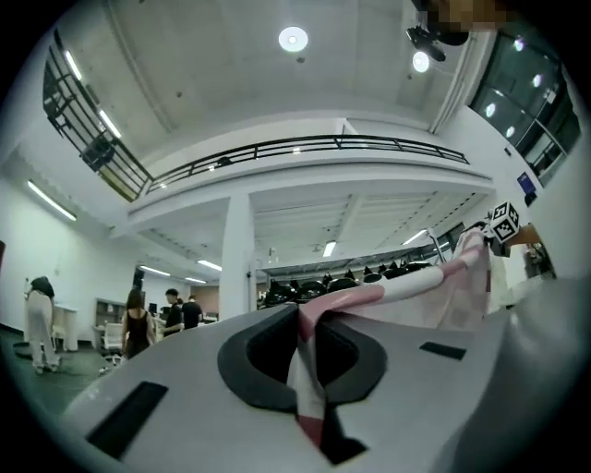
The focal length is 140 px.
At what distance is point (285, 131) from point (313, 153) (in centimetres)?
313.1

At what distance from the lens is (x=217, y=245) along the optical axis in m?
3.055

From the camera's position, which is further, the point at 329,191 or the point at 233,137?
the point at 233,137

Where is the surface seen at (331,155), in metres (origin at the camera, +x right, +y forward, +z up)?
(0.404, 1.471, 0.918)

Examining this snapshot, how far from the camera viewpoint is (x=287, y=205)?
83.81 inches

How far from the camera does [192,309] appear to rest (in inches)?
97.78

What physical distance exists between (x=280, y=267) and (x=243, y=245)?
38.0 centimetres

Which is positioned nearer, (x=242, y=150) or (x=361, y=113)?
(x=242, y=150)

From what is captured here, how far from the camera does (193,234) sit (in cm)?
252.5

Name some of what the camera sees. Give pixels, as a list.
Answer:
- tablecloth (310, 370)

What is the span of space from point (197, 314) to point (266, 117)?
187.26 inches

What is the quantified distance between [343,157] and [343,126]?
252.4 centimetres

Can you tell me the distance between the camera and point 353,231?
3.166 m

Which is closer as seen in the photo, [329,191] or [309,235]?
[329,191]

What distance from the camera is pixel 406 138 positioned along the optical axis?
2429mm

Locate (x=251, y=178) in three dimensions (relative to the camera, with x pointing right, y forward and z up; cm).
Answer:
(-52.6, 151.8, 65.2)

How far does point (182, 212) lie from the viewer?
152.7 centimetres

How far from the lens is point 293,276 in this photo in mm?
1766
